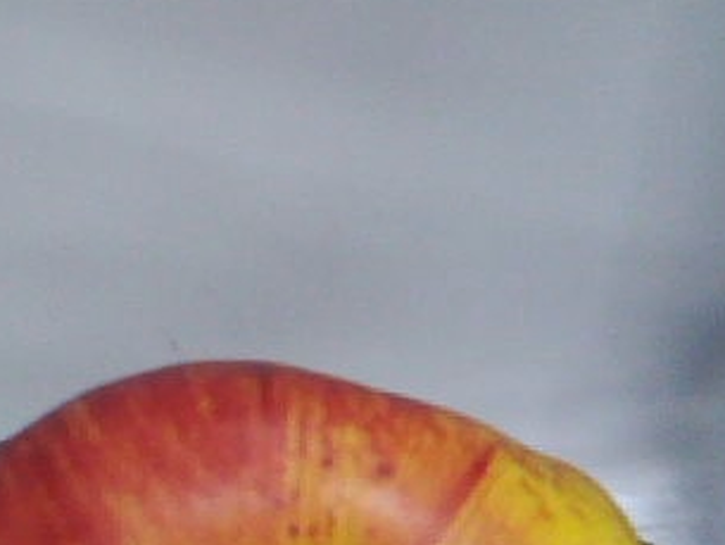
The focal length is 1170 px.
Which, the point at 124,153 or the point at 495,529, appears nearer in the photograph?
the point at 495,529

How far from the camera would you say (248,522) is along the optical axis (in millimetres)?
80

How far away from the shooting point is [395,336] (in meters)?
0.25

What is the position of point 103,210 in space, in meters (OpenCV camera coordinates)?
(-0.050, -0.012, 0.228)

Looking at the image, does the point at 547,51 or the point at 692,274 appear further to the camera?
the point at 692,274

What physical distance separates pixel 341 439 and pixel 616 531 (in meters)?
0.02

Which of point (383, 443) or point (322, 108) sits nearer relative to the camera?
point (383, 443)

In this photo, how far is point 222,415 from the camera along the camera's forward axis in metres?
0.09

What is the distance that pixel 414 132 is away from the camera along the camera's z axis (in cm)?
22.8

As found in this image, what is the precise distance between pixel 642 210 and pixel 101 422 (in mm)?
184

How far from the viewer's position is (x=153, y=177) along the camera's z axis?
0.739 ft

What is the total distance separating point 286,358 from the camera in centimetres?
25.4

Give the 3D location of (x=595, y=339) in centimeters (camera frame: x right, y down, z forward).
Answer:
(5.2, 1.5, 26.5)

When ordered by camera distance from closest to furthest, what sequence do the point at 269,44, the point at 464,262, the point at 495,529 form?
the point at 495,529, the point at 269,44, the point at 464,262

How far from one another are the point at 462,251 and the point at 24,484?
0.565 ft

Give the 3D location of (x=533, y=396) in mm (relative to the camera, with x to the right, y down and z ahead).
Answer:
(39, 28, 272)

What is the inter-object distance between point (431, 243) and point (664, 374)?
7.1 cm

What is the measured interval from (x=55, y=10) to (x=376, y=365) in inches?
4.03

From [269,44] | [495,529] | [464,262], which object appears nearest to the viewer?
[495,529]

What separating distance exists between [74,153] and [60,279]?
0.095ft

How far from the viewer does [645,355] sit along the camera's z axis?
27.1 cm

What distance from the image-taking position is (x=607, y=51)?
224 millimetres

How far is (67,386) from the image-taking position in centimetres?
25.0
